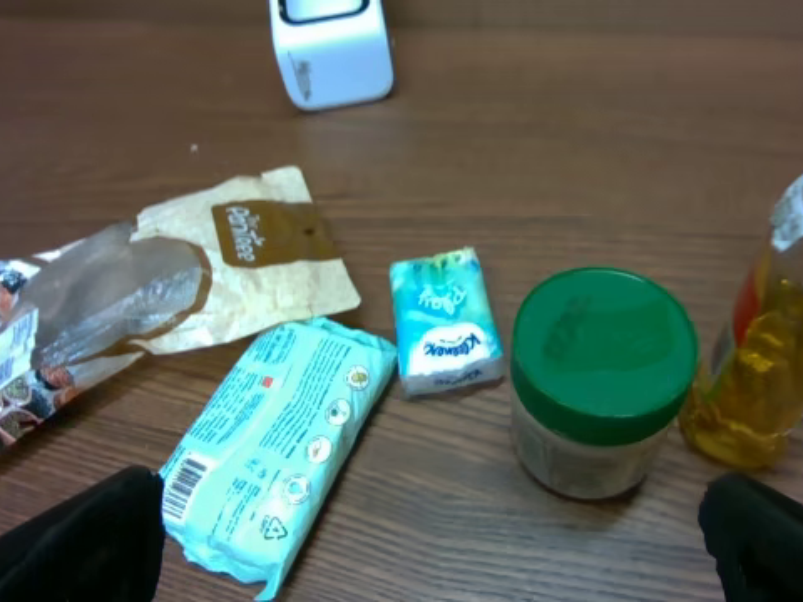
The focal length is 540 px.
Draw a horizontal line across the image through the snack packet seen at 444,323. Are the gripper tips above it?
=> no
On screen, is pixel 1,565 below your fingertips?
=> yes
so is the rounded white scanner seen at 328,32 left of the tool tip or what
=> yes
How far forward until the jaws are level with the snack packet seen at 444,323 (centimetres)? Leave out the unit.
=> 17.5
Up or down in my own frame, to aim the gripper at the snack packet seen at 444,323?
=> down
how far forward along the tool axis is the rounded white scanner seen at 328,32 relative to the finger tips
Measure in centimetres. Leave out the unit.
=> 39.0
